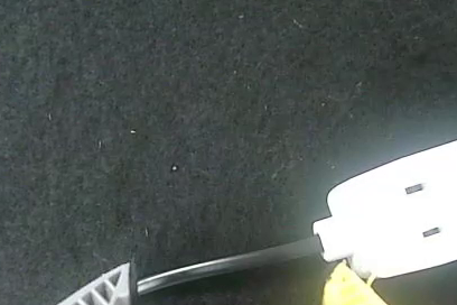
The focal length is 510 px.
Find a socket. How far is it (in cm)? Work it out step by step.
Position in the image: (434, 206)
Edges: (408, 156), (444, 264)
Apparent size = sqrt((444 - 408)^2 + (264 - 156)^2) = 114 px
Physical size ≈ 3.0 cm
Distance = focal length * physical size / apparent size = 510 * 3.0 / 114 = 13.4 cm
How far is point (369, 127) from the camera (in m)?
0.16
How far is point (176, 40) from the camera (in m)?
0.17
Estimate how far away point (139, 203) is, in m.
0.16
